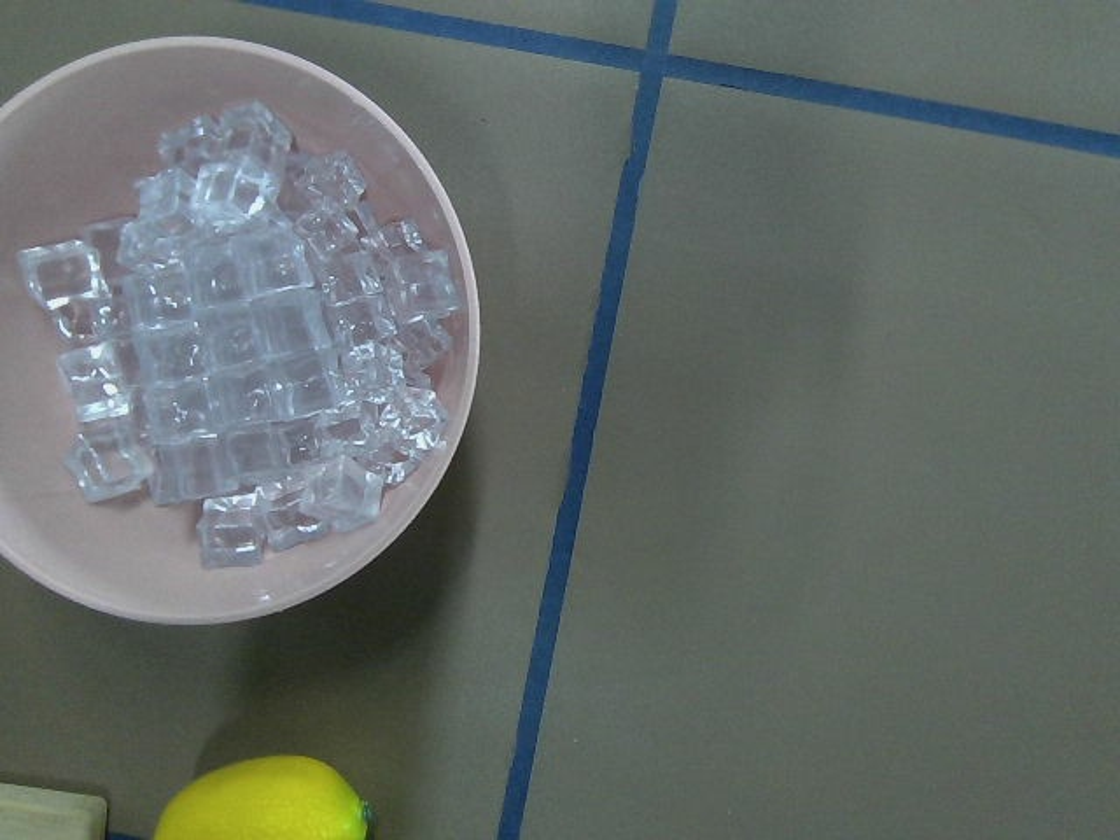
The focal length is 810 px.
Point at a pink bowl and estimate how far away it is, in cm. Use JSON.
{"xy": [79, 132], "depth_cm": 29.8}
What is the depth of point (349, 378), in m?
0.320
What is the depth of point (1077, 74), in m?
0.362
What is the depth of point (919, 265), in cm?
36.6
